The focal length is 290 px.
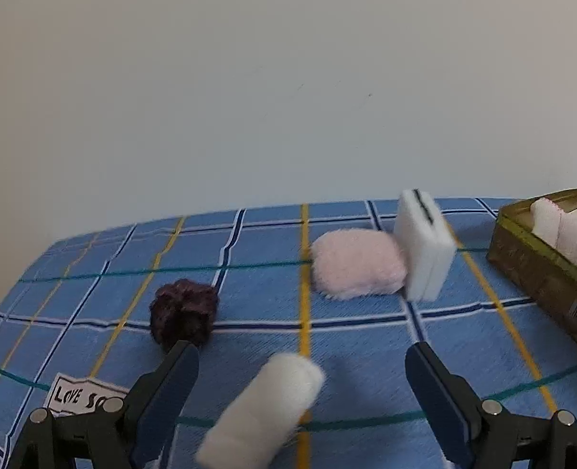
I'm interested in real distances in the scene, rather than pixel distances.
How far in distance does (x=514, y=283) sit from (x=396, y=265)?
0.126 meters

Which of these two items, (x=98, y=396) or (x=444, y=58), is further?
(x=444, y=58)

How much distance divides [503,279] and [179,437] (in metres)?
0.286

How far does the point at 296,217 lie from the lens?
357mm

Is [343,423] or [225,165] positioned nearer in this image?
[343,423]

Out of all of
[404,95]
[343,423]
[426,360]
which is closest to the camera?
[426,360]

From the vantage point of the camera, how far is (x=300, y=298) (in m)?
0.235

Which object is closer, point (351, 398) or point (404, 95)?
point (351, 398)

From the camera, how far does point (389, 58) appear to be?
28.3cm

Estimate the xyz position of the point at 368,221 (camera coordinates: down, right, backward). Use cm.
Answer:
(-1.6, 9.2, -33.2)

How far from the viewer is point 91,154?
1.155 feet

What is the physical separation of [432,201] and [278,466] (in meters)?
0.224

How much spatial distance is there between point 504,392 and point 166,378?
7.39 inches

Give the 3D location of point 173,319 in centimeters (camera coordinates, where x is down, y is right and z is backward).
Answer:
(5.9, -8.3, -19.3)

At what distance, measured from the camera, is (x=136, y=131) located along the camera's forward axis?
339mm

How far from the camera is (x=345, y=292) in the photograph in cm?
21.4

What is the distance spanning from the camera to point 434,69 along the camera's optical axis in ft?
0.921

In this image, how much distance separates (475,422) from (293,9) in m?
0.371

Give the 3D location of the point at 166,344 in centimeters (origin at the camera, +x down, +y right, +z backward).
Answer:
(7.6, -8.8, -18.7)

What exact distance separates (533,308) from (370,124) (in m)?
0.264

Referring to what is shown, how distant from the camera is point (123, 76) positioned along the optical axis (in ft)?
0.984

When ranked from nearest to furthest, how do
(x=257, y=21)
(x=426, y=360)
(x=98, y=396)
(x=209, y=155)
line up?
(x=426, y=360) < (x=98, y=396) < (x=257, y=21) < (x=209, y=155)

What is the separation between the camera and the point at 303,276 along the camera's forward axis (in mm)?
258
